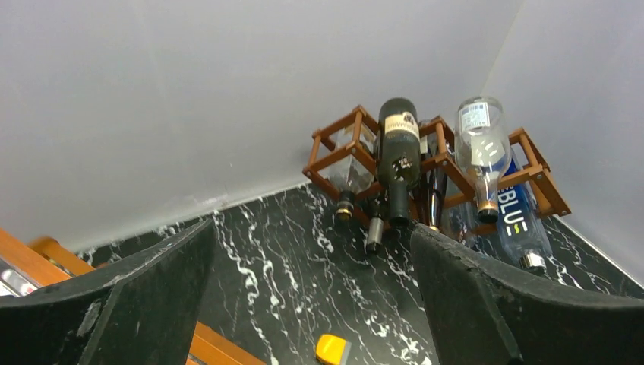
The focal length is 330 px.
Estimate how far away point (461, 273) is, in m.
0.10
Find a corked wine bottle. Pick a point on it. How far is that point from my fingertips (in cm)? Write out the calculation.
Where the fingertips would meet: pixel (310, 224), depth ≈ 14.9 cm
Corked wine bottle: pixel (399, 165), depth ≈ 51.7 cm
Forward = object depth - fingertip depth = 51.7 - 14.9 = 36.8 cm
Right of the fingertips ≈ 13.3 cm
Down from the fingertips ≈ -5.0 cm
Distance = √(forward² + right² + down²) = √(36.8² + 13.3² + (-5.0)²) = 39.4 cm
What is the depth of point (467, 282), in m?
0.09
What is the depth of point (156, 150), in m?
0.62
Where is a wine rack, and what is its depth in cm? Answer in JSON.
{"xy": [535, 174], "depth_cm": 53.1}
